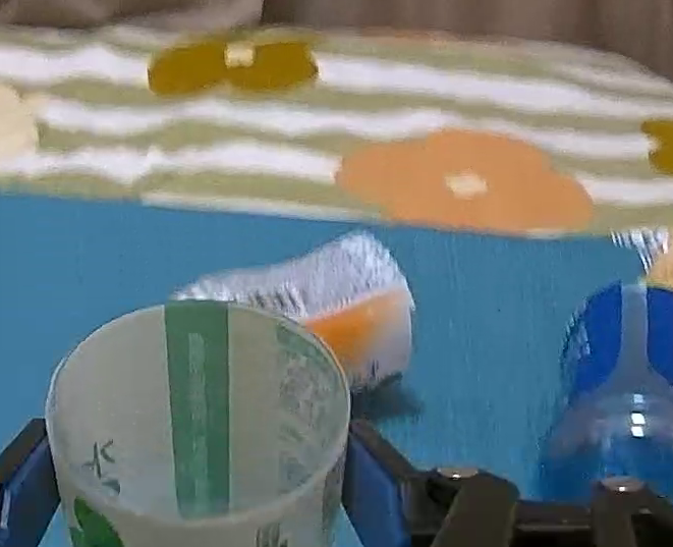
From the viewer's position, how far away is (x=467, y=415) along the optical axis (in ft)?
0.974

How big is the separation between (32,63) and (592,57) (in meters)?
0.992

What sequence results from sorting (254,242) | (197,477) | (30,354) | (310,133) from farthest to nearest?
(310,133), (254,242), (30,354), (197,477)

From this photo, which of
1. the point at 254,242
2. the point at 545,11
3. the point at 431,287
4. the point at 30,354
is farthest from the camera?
the point at 545,11

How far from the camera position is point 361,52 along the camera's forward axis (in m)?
1.175

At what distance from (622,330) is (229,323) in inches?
6.34

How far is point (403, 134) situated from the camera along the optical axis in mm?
967

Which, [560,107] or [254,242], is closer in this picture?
[254,242]

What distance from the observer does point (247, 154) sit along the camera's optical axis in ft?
2.995

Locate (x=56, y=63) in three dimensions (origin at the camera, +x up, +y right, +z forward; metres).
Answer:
(0.347, -0.450, 1.150)

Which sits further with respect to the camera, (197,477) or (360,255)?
(360,255)

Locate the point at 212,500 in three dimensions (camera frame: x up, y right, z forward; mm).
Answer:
(-47, -24, 150)

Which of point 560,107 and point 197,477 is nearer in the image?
point 197,477

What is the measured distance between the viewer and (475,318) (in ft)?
1.156

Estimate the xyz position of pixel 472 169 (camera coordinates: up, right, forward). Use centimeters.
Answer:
(12.2, 16.5, 89.5)

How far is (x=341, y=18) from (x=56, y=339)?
1.273 metres

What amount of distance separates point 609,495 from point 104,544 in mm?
76

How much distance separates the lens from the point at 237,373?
0.142 metres

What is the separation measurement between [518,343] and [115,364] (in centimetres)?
23.7

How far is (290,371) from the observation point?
5.39 inches

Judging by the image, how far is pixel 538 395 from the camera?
0.307 metres

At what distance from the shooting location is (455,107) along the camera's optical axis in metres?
1.040

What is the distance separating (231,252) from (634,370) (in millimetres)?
227
